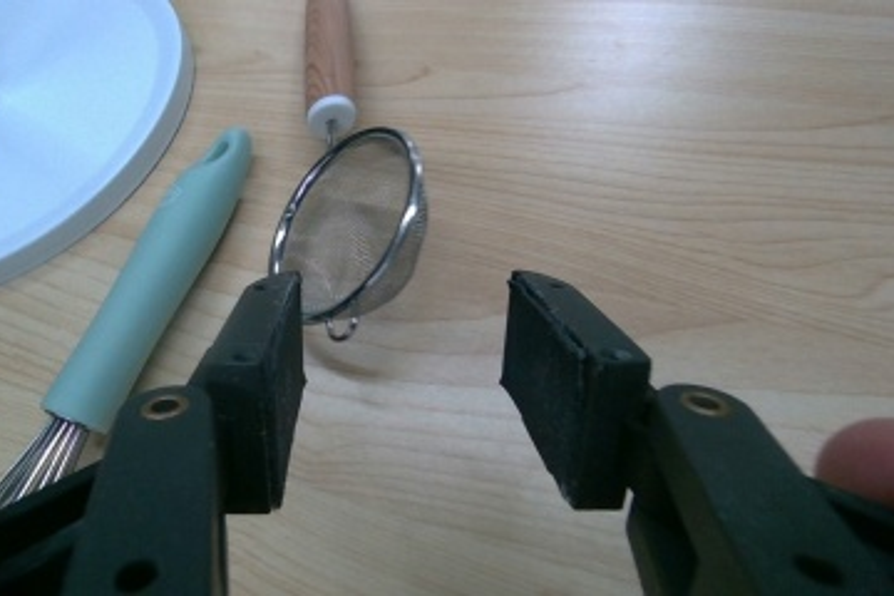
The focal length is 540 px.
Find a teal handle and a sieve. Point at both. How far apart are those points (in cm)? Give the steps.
Teal handle: pixel (98, 376), depth ≈ 16.9 cm
Sieve: pixel (351, 229), depth ≈ 20.4 cm
Gap across the image ≈ 9.3 cm
Depth gap = 20.4 - 16.9 = 3.5 cm
Distance = √(gap across the image² + depth gap²) = √(9.3² + 3.5²) = 9.9 cm
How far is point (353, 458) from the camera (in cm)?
16.8
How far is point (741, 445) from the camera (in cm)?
6.2
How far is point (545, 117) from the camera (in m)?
0.218
